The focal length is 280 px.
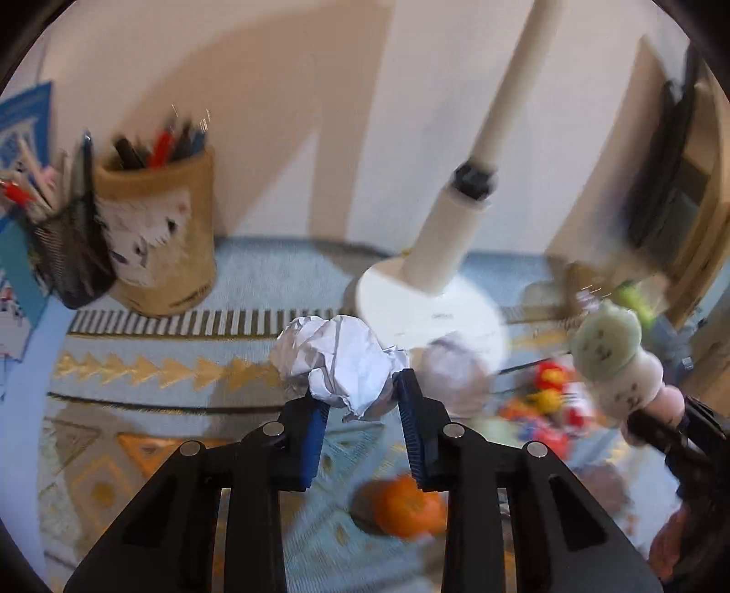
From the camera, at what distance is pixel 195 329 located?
0.624ft

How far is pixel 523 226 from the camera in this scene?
0.345 meters

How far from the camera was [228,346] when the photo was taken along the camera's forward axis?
0.190m

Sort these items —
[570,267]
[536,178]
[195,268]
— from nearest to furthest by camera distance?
[195,268] < [536,178] < [570,267]

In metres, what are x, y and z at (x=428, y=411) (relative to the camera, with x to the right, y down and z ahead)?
(0.022, 0.036, 0.087)

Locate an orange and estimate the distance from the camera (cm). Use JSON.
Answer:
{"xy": [405, 506], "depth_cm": 11.7}

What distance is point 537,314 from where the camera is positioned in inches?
13.18

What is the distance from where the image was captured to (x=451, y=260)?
24.4 cm

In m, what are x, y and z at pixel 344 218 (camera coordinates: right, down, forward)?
(-0.018, -0.088, 0.278)

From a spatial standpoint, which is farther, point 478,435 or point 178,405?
point 178,405

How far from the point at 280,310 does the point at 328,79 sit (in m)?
0.199

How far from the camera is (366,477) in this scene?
15.1cm

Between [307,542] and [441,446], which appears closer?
[441,446]

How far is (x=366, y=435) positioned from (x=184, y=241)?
179 millimetres

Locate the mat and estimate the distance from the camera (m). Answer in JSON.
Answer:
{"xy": [151, 374], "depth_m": 0.153}

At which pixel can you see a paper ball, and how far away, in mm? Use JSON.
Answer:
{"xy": [345, 360], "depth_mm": 103}

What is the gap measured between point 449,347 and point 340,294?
0.116m

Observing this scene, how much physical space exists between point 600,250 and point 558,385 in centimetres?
46.2

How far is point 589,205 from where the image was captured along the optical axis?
34.1 centimetres

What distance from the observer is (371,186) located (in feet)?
0.848
